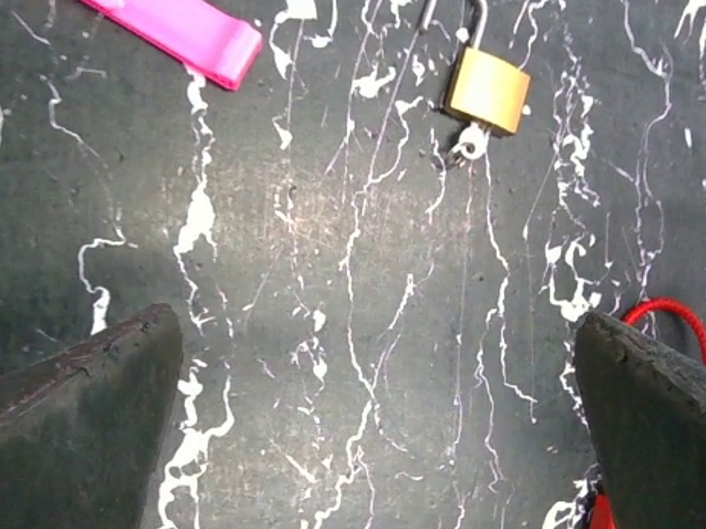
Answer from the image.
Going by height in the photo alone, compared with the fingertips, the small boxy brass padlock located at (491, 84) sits higher.
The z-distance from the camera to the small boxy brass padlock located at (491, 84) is 312 mm.
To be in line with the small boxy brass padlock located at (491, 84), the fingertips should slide 51 mm to the right.
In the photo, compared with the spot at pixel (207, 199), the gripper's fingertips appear lower.
